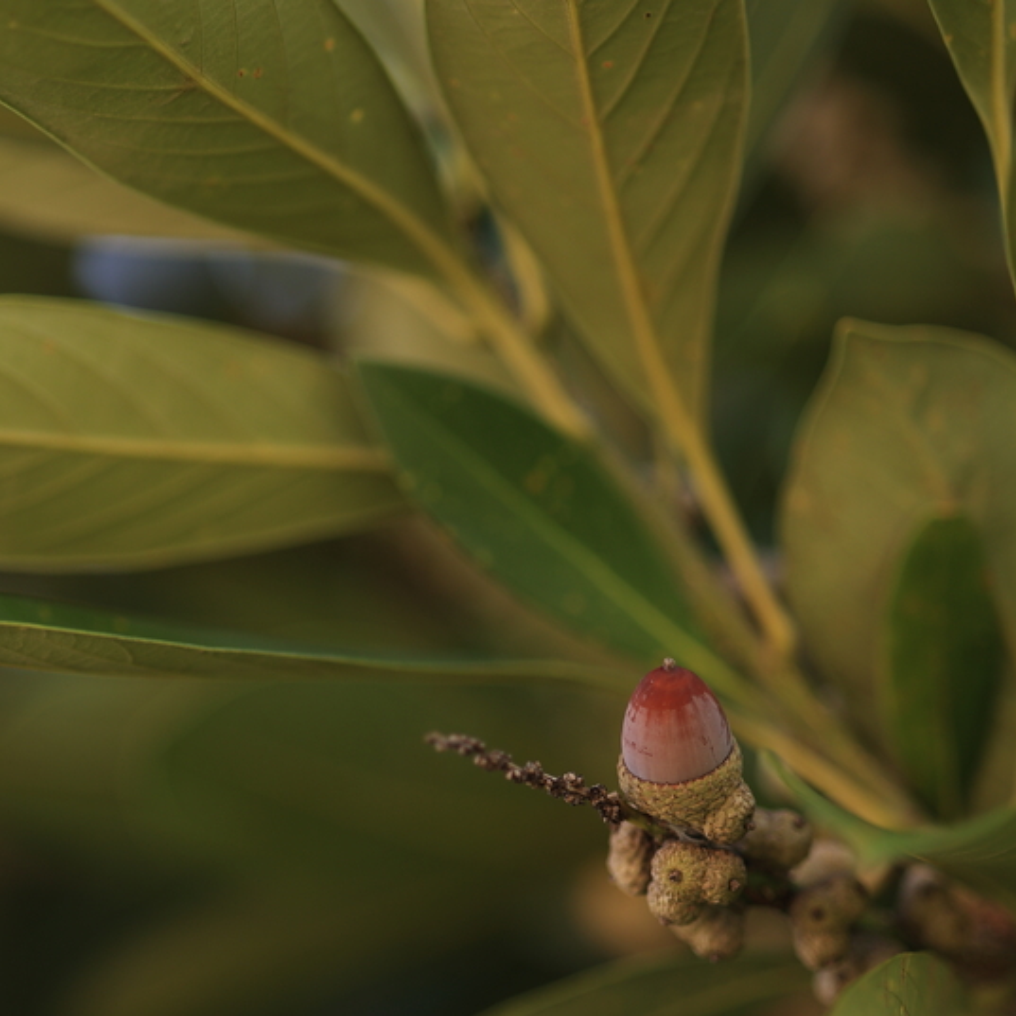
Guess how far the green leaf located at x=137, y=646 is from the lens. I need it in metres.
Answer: 0.226
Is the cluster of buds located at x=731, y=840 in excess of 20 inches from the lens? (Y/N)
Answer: N
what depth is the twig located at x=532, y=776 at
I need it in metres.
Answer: 0.215
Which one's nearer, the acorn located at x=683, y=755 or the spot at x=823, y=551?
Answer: acorn located at x=683, y=755
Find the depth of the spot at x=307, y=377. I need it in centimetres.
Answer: 28.8
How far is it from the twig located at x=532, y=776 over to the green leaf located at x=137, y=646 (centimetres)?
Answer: 4.9
